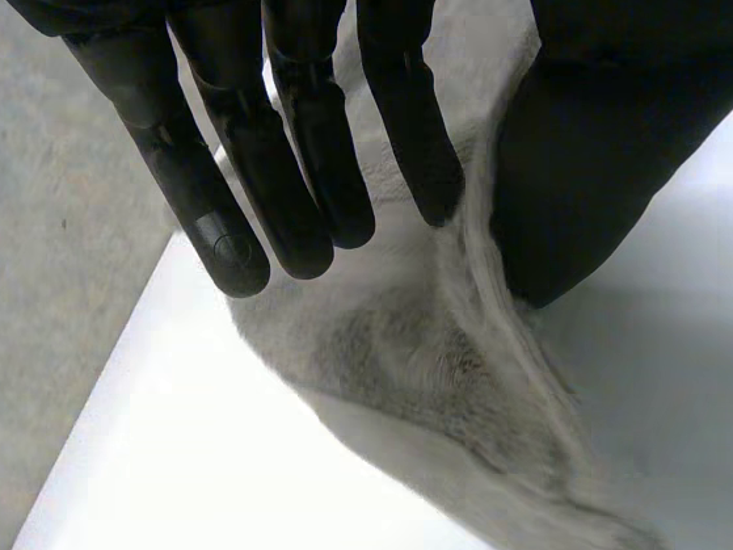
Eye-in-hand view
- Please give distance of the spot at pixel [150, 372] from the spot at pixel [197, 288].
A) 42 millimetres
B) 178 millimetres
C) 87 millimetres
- C) 87 millimetres
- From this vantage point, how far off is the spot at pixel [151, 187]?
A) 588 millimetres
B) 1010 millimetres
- A) 588 millimetres
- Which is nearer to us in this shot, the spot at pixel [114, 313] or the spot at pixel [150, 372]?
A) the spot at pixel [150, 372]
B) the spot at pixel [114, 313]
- A) the spot at pixel [150, 372]
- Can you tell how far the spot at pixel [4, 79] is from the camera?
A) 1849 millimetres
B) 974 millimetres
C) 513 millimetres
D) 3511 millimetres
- C) 513 millimetres
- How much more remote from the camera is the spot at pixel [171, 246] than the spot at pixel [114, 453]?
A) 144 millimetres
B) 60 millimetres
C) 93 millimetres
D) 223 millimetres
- A) 144 millimetres
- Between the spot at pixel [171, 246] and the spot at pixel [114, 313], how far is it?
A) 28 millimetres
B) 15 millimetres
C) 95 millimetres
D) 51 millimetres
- C) 95 millimetres
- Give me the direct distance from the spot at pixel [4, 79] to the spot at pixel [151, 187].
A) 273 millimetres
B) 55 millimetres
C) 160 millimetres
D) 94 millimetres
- C) 160 millimetres
